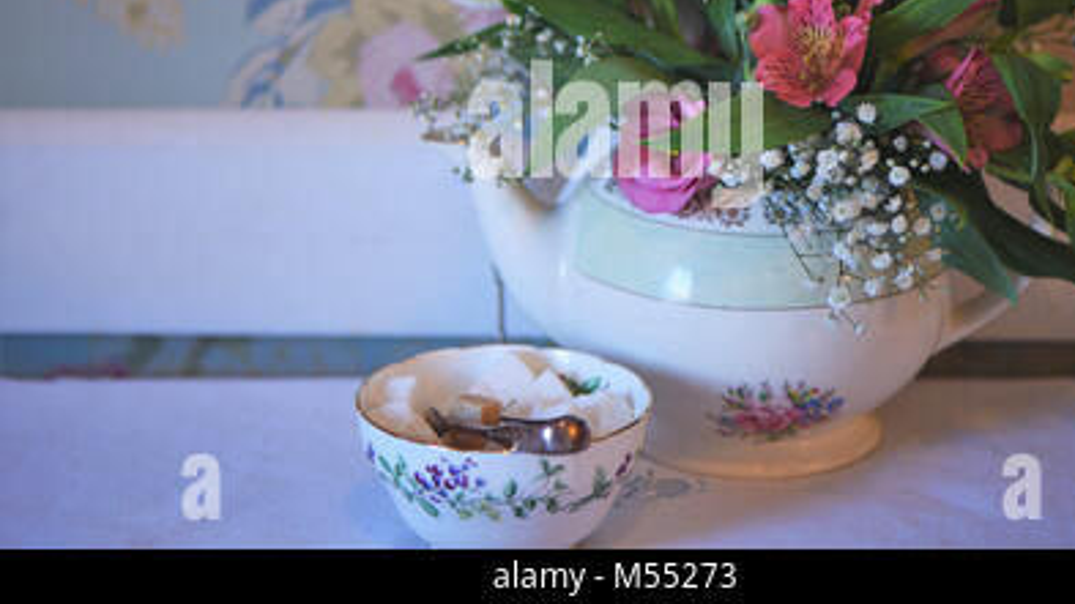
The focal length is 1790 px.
From the viewpoint of this photo, the baby's breath sprig at [857, 209] is 69.9 centimetres away.
A straight line from the baby's breath sprig at [857, 209] to the white ceramic teapot at [720, 329] would be 8.1 centimetres long.
The white ceramic teapot sits 73.7 centimetres from the camera.
The flower arrangement appears at a camera distance of 69.5 centimetres.
The distance separating the small floral bowl at [499, 476] and the flower arrangement at [802, 47] is roughly 20.2 centimetres.
The 3D distance between the spot at pixel [381, 66] and the spot at pixel [772, 293] comes to 28.3 centimetres.
The distance from the camera to the small floral bowl is 67.3 centimetres.
